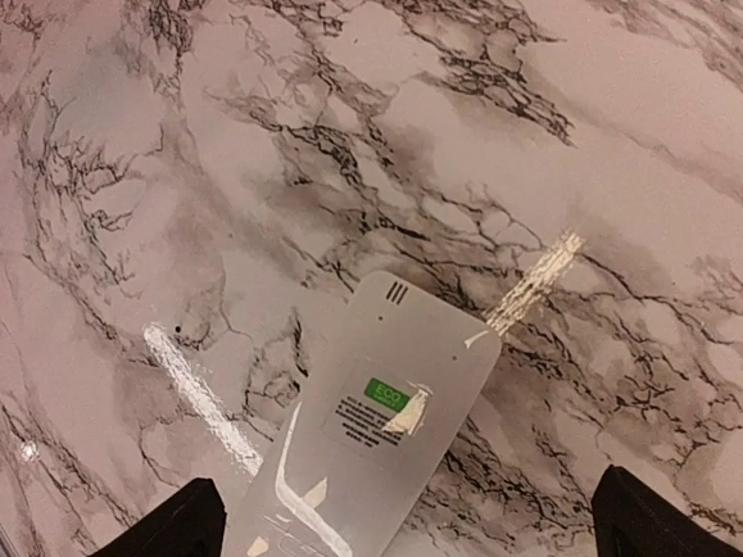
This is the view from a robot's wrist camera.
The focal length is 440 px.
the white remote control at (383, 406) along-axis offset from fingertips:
0.049 meters
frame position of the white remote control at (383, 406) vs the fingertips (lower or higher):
higher
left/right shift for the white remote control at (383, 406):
0.008 meters to the left
